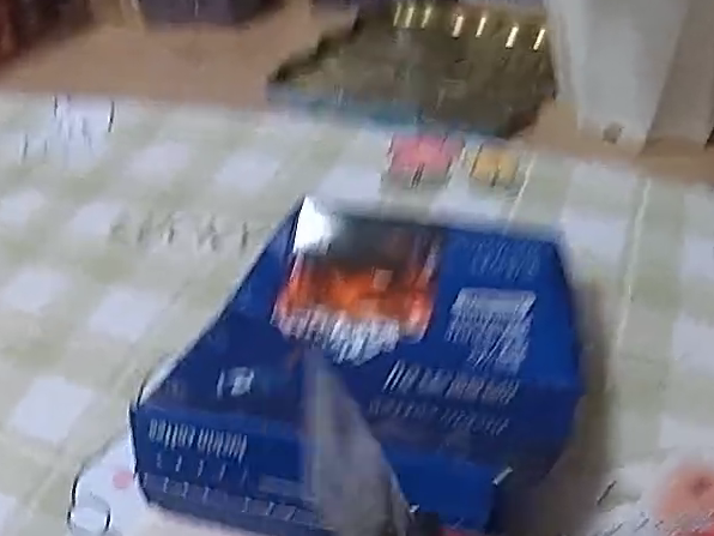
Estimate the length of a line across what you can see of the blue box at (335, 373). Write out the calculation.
Physical span ≈ 14.7 cm
Edge pixels: (187, 351), (577, 409)
Span in pixels = √((577 − 187)² + (409 − 351)²) = 394 px
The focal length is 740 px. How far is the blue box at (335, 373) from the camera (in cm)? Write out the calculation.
Distance from the camera = focal length × physical span ÷ span in pixels = 740 × 14.7 ÷ 394 = 27.6 cm
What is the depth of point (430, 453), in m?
0.198
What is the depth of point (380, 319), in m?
0.289
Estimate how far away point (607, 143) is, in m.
0.471
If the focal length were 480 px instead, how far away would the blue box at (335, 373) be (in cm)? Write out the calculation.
Distance from the camera = focal length × physical span ÷ span in pixels = 480 × 14.7 ÷ 394 = 17.9 cm
